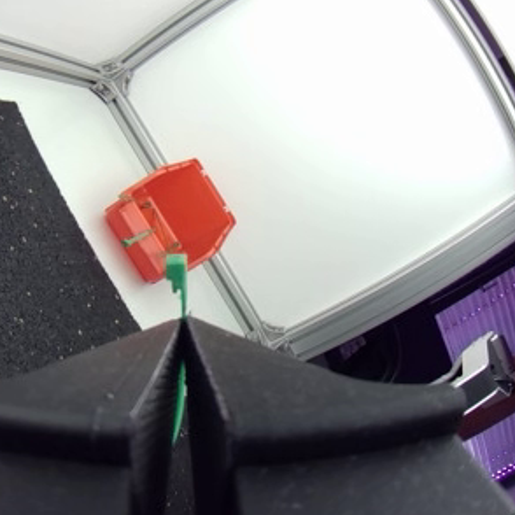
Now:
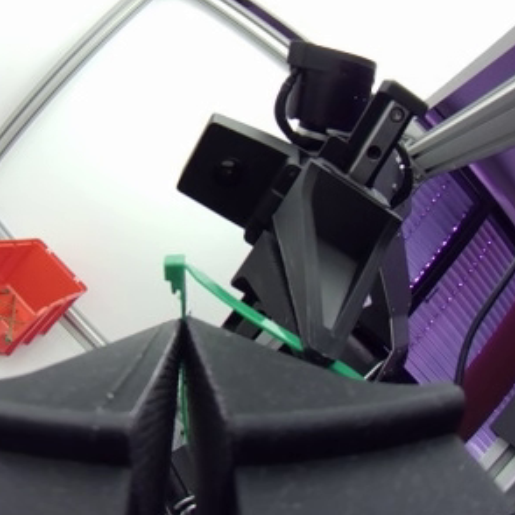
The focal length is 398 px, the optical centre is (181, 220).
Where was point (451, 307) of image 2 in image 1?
[499, 302]
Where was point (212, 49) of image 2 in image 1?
[403, 11]
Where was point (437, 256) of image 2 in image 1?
[501, 253]
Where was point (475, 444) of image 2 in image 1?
[476, 444]
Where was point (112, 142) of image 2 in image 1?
[284, 73]
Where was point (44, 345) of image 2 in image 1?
hidden
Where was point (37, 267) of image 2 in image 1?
[192, 192]
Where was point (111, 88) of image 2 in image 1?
[292, 15]
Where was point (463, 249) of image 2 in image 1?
out of view
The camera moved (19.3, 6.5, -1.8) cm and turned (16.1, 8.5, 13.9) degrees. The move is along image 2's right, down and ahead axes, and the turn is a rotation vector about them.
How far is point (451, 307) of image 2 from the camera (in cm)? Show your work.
Same point in image 1: (499, 302)
Lens distortion: too large to triangulate
Depth by eye ≈ 227.4 cm
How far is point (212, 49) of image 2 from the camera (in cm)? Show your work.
Same point in image 1: (403, 11)
Lens distortion: too large to triangulate
Depth by eye ≈ 84.5 cm
